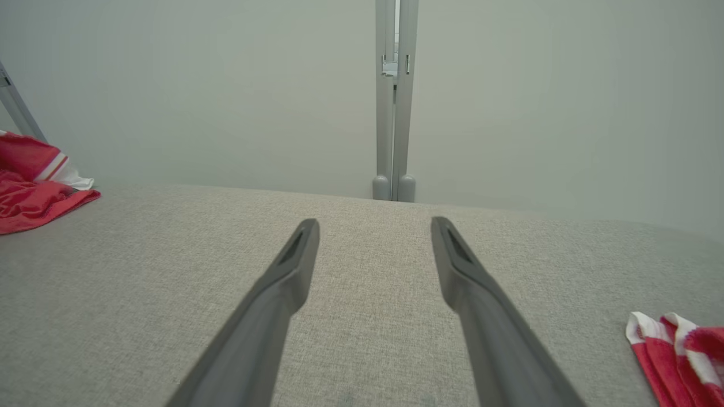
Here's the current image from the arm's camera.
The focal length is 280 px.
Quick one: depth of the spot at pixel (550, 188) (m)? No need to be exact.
0.61 m

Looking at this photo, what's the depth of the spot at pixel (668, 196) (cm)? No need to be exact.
57 cm

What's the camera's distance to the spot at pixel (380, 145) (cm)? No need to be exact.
62 cm

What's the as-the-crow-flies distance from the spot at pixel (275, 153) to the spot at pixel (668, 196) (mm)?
864 mm

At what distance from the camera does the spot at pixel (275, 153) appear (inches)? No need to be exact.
26 in

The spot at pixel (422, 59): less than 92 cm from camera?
yep

